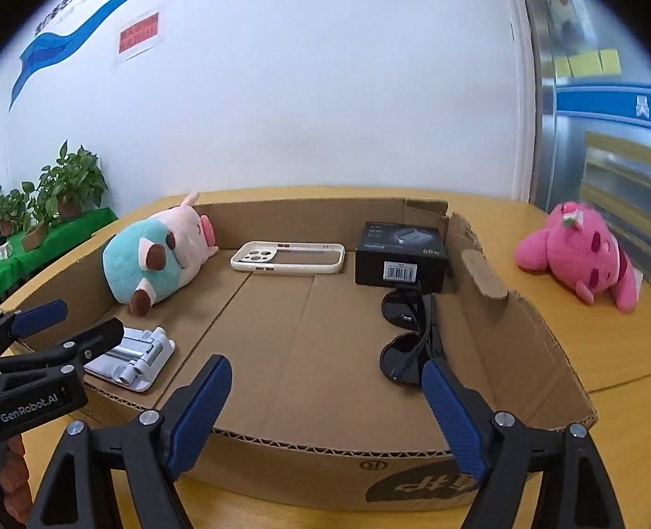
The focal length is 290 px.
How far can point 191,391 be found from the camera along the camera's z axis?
0.079 meters

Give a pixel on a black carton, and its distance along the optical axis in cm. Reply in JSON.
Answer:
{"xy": [401, 254], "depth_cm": 29.4}

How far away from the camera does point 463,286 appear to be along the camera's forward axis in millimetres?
272

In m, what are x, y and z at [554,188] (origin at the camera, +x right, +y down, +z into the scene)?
(0.770, -0.272, 0.711)

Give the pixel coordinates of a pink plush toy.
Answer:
[585,256]

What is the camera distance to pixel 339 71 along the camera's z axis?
73.0cm

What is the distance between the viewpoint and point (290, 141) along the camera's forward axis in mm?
849

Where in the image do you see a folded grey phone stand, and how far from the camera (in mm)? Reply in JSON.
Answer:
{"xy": [134, 359], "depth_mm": 191}

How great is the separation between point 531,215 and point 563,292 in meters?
0.455

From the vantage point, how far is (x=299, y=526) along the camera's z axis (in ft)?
0.350

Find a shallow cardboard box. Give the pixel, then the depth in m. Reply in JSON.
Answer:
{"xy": [325, 466], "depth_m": 0.083}

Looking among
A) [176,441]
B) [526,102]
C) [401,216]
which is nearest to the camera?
[176,441]

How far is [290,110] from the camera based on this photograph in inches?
31.62

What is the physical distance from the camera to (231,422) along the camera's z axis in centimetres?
16.9

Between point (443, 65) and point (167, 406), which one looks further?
point (443, 65)

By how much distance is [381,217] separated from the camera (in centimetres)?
38.5

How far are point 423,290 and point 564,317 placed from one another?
193 mm

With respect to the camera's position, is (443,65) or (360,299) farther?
(443,65)

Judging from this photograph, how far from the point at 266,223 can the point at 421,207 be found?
22.2 centimetres

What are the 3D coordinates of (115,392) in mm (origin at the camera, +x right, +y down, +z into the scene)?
(-182, 107, 178)

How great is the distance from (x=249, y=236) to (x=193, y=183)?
2.264 feet

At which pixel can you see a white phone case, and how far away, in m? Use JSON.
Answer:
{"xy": [290, 259], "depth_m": 0.386}
